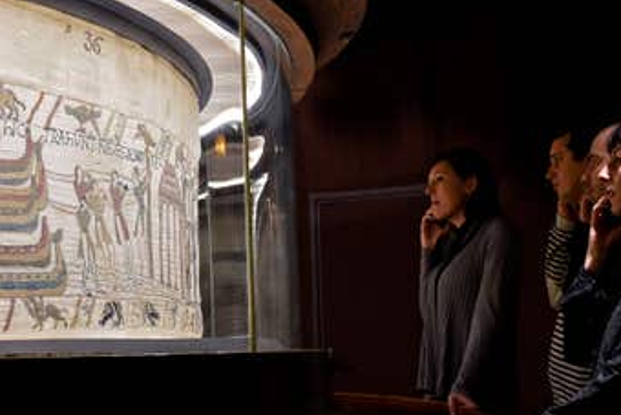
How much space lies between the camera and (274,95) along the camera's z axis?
316 cm

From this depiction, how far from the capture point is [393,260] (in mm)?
6045

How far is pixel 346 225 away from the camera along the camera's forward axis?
6.23 m

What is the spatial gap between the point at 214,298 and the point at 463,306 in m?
0.93

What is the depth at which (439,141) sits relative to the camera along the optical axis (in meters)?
5.91

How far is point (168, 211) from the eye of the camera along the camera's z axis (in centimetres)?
267

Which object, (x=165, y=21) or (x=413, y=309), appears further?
(x=413, y=309)

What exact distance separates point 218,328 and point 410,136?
3.49 meters

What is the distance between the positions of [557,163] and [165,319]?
1.47 m

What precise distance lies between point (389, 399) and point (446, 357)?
858mm

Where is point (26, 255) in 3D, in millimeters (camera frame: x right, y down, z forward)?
(-663, 110, 2135)

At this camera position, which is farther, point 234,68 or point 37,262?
point 234,68

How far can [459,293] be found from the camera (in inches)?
128

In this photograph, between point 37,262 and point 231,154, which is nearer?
point 37,262

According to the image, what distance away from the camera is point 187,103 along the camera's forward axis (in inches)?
112

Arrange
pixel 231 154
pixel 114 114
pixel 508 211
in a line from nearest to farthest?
pixel 114 114
pixel 231 154
pixel 508 211

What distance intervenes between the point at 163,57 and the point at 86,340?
2.98 ft

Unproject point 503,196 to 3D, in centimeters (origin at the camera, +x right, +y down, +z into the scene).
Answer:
(112, -6, 560)

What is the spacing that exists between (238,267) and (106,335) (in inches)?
20.9

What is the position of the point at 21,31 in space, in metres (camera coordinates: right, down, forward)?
(-0.69, -0.42, 2.21)

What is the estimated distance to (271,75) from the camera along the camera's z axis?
314cm

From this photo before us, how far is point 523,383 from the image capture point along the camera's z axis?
17.9 feet

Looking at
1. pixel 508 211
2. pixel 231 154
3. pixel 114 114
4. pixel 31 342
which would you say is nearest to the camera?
pixel 31 342
